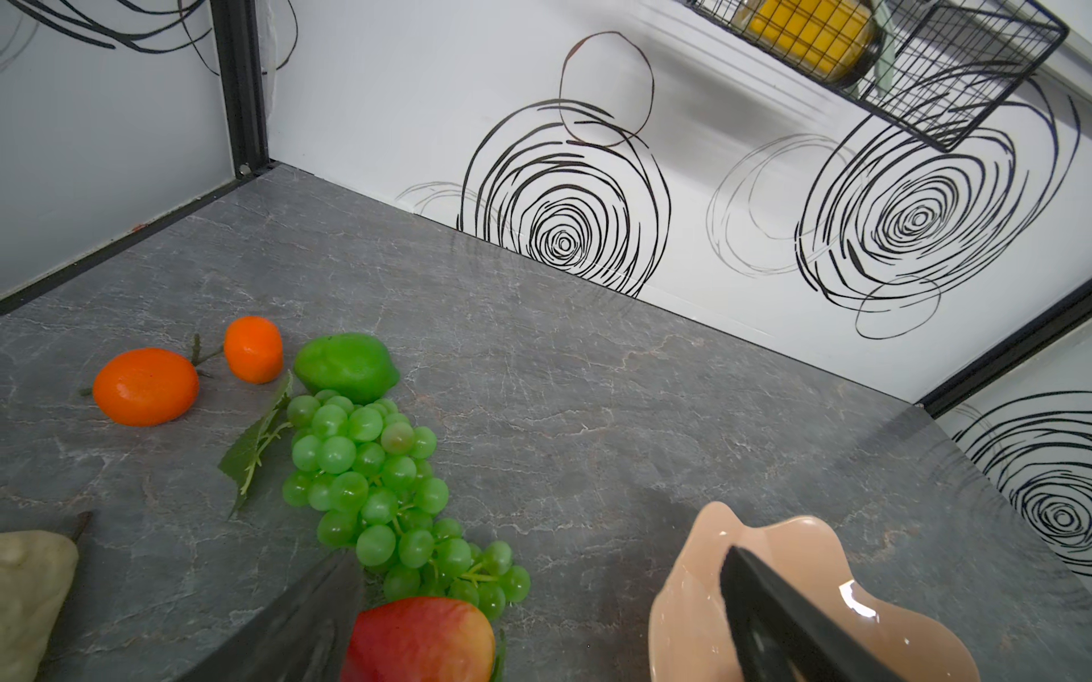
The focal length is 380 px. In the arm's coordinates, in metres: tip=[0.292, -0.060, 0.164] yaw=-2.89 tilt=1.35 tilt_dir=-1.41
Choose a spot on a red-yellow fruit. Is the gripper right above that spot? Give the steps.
Red-yellow fruit: pixel (419, 640)
Going straight down, the gripper lands: below the image
Gap right in the image ≈ -0.015 m
Gap up in the image ≈ 0.011 m
Image right, in the arm's axes = (cos(yaw), sin(yaw)) = (cos(-2.89), sin(-2.89)) = (-0.969, -0.249)
Image up, in the arm's axes = (-sin(yaw), cos(yaw)) = (0.249, -0.969)
Move = gap right · image right + gap up · image up = -0.015 · (-0.969, -0.249) + 0.011 · (0.249, -0.969) = (0.017, -0.007) m
Target = tip + move = (0.292, -0.060) + (0.017, -0.007) = (0.309, -0.067) m
Distance to move = √(0.017² + (-0.007)²) = 0.018 m
Lined up (within 0.02 m)? 0.018 < 0.02, so yes
